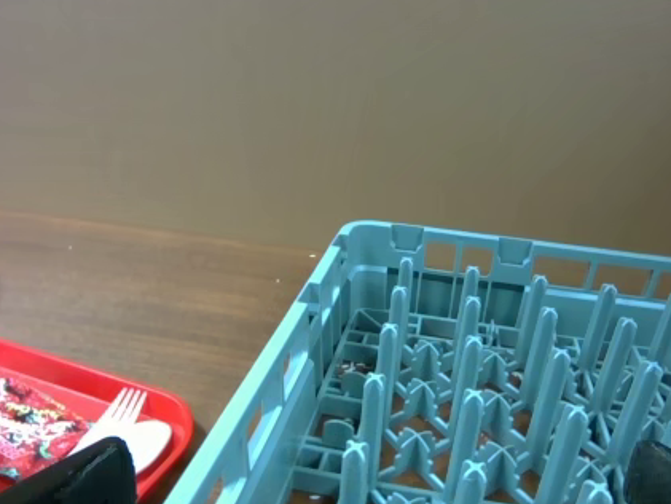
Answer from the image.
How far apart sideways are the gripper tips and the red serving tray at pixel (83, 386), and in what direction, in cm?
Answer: To line the gripper up with the red serving tray at pixel (83, 386), it needs to move 21.9 centimetres left.
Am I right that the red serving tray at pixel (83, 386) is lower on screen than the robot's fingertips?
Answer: No.
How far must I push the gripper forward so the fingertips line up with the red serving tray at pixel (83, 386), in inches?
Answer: Measured along the approach axis, the fingertips are short of the red serving tray at pixel (83, 386) by 9.2 inches.
